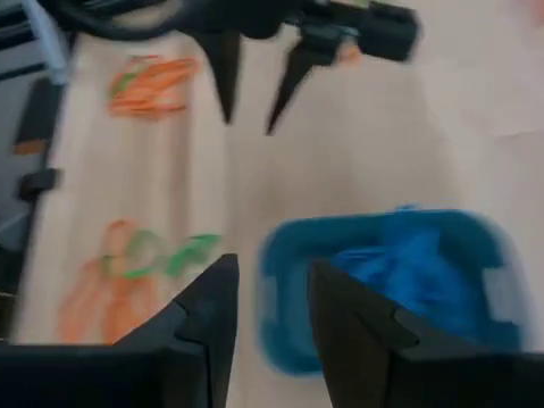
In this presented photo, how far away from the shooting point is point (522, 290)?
0.908 feet

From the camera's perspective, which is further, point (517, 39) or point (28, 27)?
point (28, 27)

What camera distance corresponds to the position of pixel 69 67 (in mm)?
488

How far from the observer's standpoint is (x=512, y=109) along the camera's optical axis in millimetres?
337

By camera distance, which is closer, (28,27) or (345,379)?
(345,379)

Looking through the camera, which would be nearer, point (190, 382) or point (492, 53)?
point (190, 382)

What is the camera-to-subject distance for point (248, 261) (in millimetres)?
324

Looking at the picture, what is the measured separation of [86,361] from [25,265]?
41.8 cm

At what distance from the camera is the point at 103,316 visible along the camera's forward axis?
325mm

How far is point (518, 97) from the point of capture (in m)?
0.341

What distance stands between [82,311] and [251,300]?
16.5cm

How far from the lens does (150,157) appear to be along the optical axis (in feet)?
1.298

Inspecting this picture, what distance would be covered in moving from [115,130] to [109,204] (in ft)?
0.325

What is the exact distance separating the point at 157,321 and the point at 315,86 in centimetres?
36.3

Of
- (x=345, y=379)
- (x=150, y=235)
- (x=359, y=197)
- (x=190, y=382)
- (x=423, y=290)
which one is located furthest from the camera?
(x=150, y=235)

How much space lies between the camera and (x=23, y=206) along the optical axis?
0.404m

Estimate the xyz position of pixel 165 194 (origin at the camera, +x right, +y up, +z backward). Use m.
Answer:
(-0.111, 0.009, -0.371)

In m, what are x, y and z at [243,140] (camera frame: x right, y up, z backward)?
(-0.030, 0.066, -0.380)

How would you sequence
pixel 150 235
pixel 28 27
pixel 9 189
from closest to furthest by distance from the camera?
pixel 150 235 → pixel 28 27 → pixel 9 189

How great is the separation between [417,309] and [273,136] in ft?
0.675

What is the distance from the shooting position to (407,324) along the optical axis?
0.224ft

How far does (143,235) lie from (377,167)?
0.231 metres

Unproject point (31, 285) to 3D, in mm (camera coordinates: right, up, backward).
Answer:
(-249, -85, -357)
